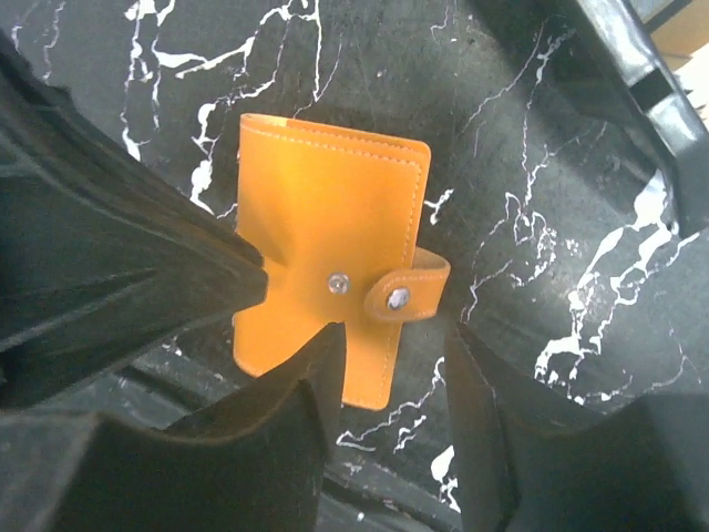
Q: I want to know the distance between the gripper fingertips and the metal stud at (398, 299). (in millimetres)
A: 26 mm
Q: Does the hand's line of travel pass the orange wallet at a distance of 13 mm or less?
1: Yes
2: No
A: 2
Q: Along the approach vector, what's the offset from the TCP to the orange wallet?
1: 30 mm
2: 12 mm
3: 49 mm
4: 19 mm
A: 3
